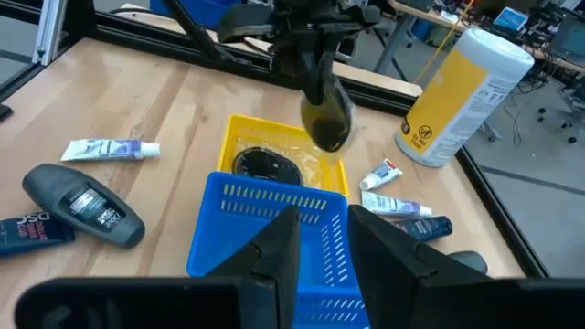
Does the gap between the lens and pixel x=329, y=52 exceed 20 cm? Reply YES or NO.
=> YES
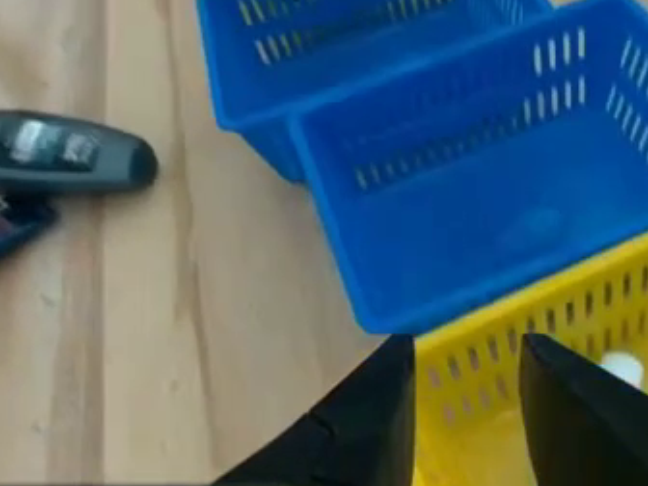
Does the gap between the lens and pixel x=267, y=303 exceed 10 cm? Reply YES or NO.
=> YES
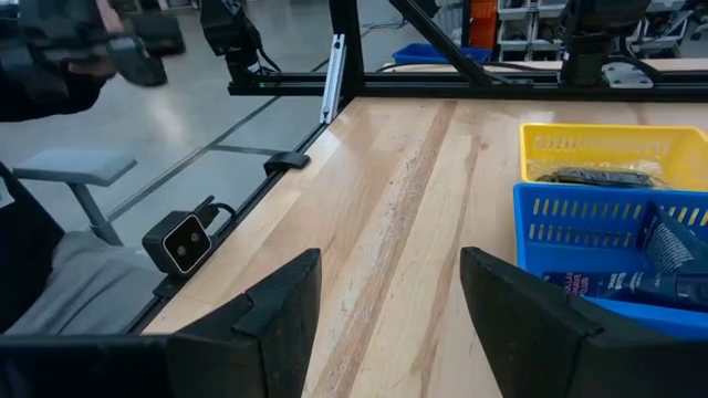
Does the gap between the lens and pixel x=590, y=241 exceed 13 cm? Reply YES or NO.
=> YES
